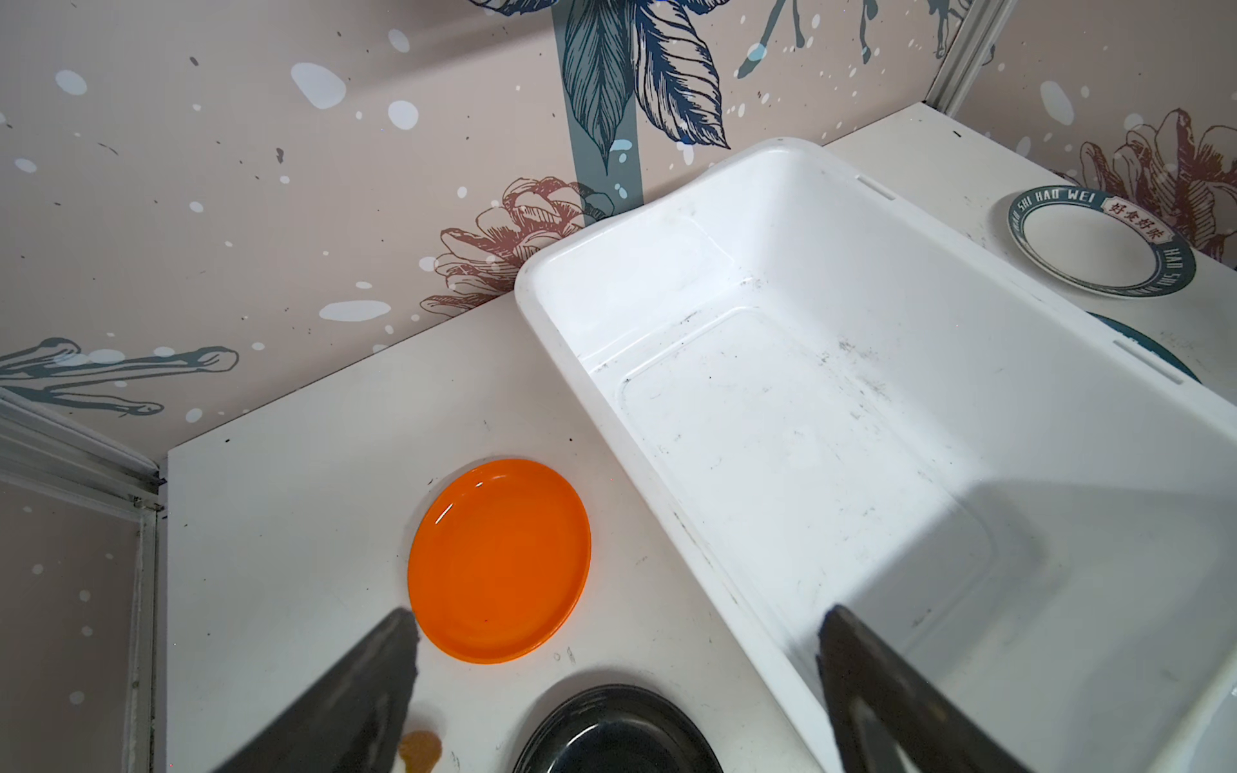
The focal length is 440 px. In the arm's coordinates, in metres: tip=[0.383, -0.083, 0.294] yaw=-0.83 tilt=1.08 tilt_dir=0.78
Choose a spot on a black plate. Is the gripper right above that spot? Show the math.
Black plate: at (616, 733)
Spot straight below the gripper: (638, 683)
Offset right in the picture ≈ -0.016 m
Offset up in the picture ≈ -0.027 m
Picture right, in the arm's axes = (cos(yaw), sin(yaw)) = (cos(-0.83), sin(-0.83)) = (0.675, -0.738)
Picture up, in the arm's axes = (-sin(yaw), cos(yaw)) = (0.738, 0.675)
Move = offset right × picture right + offset up × picture up = -0.016 × (0.675, -0.738) + (-0.027) × (0.738, 0.675) = (-0.031, -0.006) m
Goal = tip + move = (0.383, -0.083) + (-0.031, -0.006) = (0.352, -0.089) m
Distance to move = √((-0.031)² + (-0.006)²) = 0.032 m
Lined up (within 0.02 m)? 0.032 ≥ 0.02, so no
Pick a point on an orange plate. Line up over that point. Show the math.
Orange plate: at (498, 559)
Spot straight below the gripper: (638, 683)
Offset right in the picture ≈ -0.115 m
Offset up in the picture ≈ 0.083 m
Picture right, in the arm's axes = (cos(yaw), sin(yaw)) = (cos(-0.83), sin(-0.83)) = (0.675, -0.738)
Picture up, in the arm's axes = (-sin(yaw), cos(yaw)) = (0.738, 0.675)
Move = offset right × picture right + offset up × picture up = -0.115 × (0.675, -0.738) + 0.083 × (0.738, 0.675) = (-0.016, 0.141) m
Goal = tip + move = (0.383, -0.083) + (-0.016, 0.141) = (0.367, 0.058) m
Distance to move = √((-0.016)² + 0.141²) = 0.142 m
Lined up already (within 0.02 m)? 0.142 ≥ 0.02, so no
